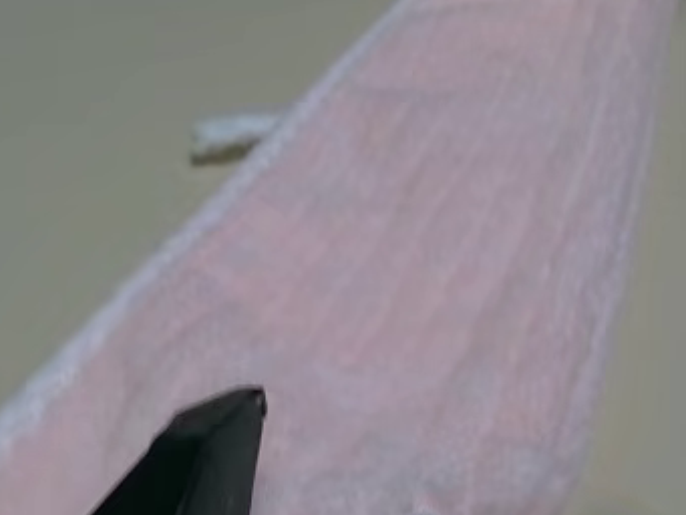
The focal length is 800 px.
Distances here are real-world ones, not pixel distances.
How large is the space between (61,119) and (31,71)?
0.056 meters

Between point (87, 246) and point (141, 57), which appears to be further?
point (141, 57)

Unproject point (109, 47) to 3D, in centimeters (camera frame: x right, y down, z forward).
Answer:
(-10.5, -9.4, 38.0)

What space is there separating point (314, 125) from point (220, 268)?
78 millimetres

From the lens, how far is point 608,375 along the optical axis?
7.14 inches

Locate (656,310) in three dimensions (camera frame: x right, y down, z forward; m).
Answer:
(0.081, 0.014, 0.199)

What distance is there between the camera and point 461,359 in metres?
0.177

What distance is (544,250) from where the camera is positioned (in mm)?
207

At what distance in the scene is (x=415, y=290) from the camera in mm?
197

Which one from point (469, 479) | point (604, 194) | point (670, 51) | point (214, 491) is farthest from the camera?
point (670, 51)

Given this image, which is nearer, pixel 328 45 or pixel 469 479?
pixel 469 479

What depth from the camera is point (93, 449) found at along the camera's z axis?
17.0 cm

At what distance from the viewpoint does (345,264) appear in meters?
0.208

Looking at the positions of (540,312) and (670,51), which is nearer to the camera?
(540,312)

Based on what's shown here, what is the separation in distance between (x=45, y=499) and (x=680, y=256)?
0.172 m

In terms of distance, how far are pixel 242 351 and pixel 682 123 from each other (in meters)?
0.185

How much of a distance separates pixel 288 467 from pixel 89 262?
0.112m

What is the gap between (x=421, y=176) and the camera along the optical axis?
0.240 meters

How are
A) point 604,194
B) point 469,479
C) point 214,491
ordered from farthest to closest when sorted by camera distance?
point 604,194, point 469,479, point 214,491

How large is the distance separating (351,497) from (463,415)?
0.102ft

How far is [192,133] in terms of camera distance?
0.986 feet

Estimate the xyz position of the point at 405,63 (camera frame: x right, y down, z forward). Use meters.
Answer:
(0.024, -0.072, 0.305)

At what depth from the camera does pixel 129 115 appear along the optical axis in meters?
0.320
